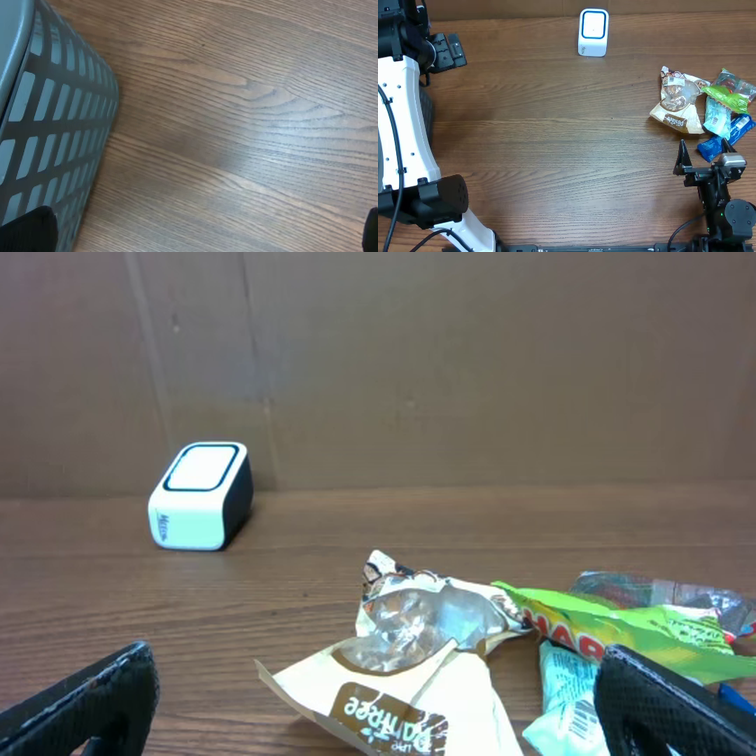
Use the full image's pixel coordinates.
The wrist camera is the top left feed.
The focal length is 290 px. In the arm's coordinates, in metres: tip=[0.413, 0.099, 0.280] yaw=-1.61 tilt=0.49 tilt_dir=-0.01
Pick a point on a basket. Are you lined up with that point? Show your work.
Basket: at (25, 110)
Going straight down, the gripper lands at: (209, 154)
Error right in the picture ≈ -0.103 m
Error up in the picture ≈ 0.041 m
Picture right, in the arm's axes = (cos(yaw), sin(yaw)) = (cos(-1.61), sin(-1.61)) = (-0.039, -0.999)
Picture up, in the arm's axes = (-sin(yaw), cos(yaw)) = (0.999, -0.039)
Move = error right × picture right + error up × picture up = -0.103 × (-0.039, -0.999) + 0.041 × (0.999, -0.039) = (0.045, 0.101) m
Goal = tip + move = (0.413, 0.099) + (0.045, 0.101) = (0.458, 0.200) m
Distance to move = √(0.045² + 0.101²) = 0.111 m
Lined up (within 0.02 m)? 0.111 ≥ 0.02, so no
